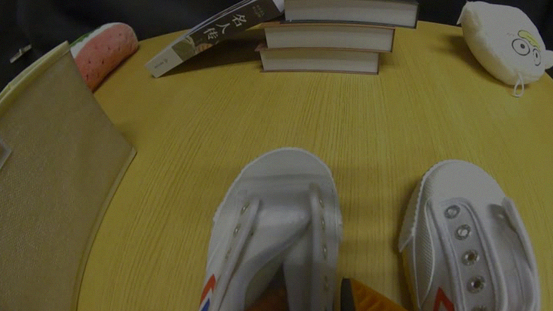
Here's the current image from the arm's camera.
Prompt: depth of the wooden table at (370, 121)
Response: I'd estimate 274mm.

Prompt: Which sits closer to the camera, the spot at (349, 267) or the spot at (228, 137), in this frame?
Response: The closer one is the spot at (349, 267).

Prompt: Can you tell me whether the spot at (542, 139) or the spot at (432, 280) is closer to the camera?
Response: Should be the spot at (432, 280).

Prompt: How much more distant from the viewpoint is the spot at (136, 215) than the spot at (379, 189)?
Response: It's 39mm deeper.

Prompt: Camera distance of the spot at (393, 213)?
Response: Its depth is about 198mm.

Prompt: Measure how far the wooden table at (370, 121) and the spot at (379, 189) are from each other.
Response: It comes to 96mm.

